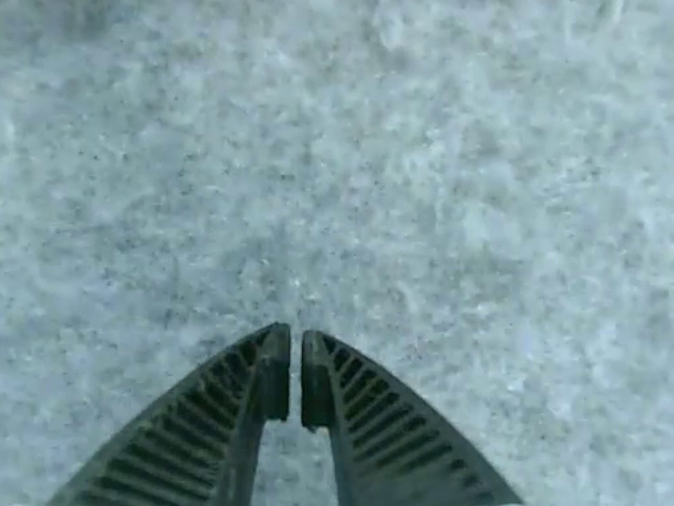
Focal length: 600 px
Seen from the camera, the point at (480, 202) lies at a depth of 13.8 centimetres.
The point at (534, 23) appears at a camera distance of 14.1 centimetres.
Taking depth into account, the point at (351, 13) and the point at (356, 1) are 0.3 centimetres apart.
